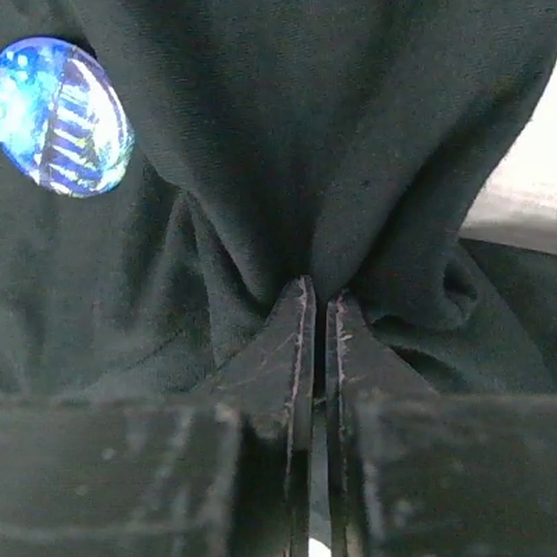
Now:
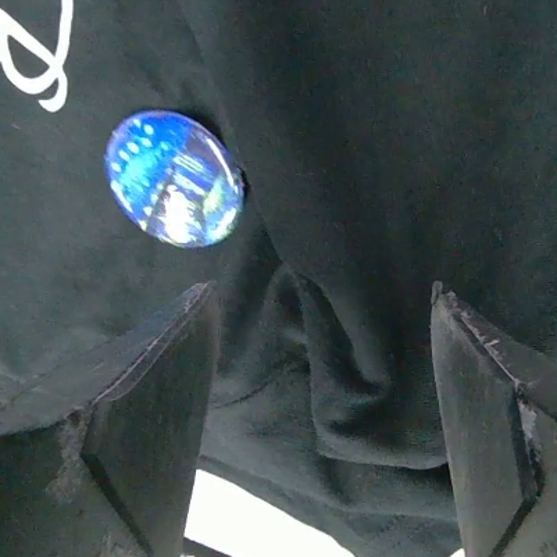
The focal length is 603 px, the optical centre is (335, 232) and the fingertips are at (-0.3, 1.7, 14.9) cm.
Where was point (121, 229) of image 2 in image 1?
[15, 188]
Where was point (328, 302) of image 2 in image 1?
[212, 224]
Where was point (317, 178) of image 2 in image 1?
[179, 86]
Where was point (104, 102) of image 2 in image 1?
out of view
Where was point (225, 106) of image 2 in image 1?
[83, 17]
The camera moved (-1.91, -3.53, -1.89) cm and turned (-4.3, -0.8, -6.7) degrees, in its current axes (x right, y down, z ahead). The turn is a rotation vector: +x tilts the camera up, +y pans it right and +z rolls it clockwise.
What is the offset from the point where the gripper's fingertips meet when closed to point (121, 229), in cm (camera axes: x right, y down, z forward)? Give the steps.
In image 1: (15, 188)
Lens distortion: small
Without the rotation = (15, 188) rotated by (4.3, 0.8, 6.7) degrees = (32, 106)
Shift in y = 106 − 229 = -123 px
Pixels from centre = 106 − 232 = -126 px
Depth = (focal length × move down − pixels from centre × move ahead) ÷ shift = (603 × (-3.53) − (-126) × (-1.89)) ÷ (-123) = (-2128.59 − 238.14) ÷ (-123) = -2366.73 ÷ (-123) = 19.2 cm
Right of the camera = (x − centre x) × depth ÷ focal length = (121 − 335) × 19.2 ÷ 603 = -6.8 cm
Down from the camera = (y − centre y) × depth ÷ focal length = (229 − 232) × 19.2 ÷ 603 = -0.1 cm
Offset = (right, down, depth) − fingertips = (-6.8, -0.1, 19.2) − (-0.3, 1.7, 14.9) = (-6.5, -1.8, 4.3) cm
Between the fingers? no
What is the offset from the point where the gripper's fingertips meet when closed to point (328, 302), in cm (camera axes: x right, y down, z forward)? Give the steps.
In image 1: (212, 224)
Lens distortion: small
Without the rotation = (212, 224) rotated by (4.3, 0.8, 6.7) degrees = (225, 165)
Shift in y = 165 − 302 = -137 px
Pixels from centre = 165 − 232 = -67 px
Depth = (focal length × move down − pixels from centre × move ahead) ÷ shift = (603 × (-3.53) − (-67) × (-1.89)) ÷ (-137) = (-2128.59 − 126.63) ÷ (-137) = -2255.22 ÷ (-137) = 16.5 cm
Right of the camera = (x − centre x) × depth ÷ focal length = (328 − 335) × 16.5 ÷ 603 = -0.2 cm
Down from the camera = (y − centre y) × depth ÷ focal length = (302 − 232) × 16.5 ÷ 603 = 1.9 cm
Offset = (right, down, depth) − fingertips = (-0.2, 1.9, 16.5) − (-0.3, 1.7, 14.9) = (0.1, 0.2, 1.6) cm
Between the fingers? maybe
